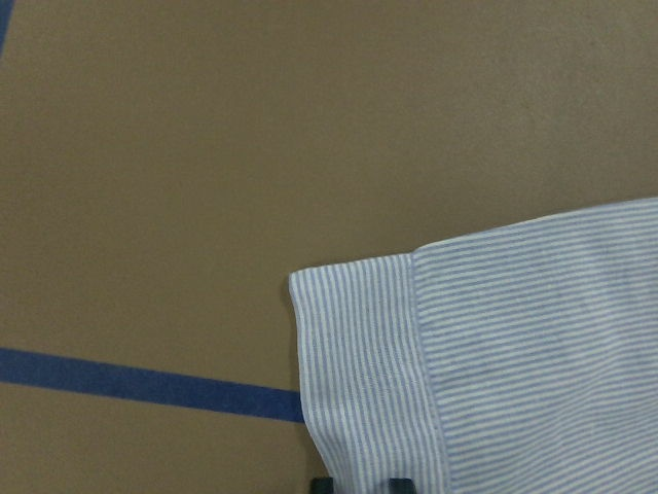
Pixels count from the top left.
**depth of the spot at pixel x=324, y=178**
16.4 centimetres

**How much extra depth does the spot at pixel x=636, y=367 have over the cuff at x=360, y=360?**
2.6 centimetres

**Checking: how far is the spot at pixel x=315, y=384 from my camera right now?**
15.6 centimetres

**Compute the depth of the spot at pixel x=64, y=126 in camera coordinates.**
14.7 centimetres

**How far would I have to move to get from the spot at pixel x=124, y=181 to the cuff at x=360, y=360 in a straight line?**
9.5 centimetres

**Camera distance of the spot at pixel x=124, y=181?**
15.0 centimetres

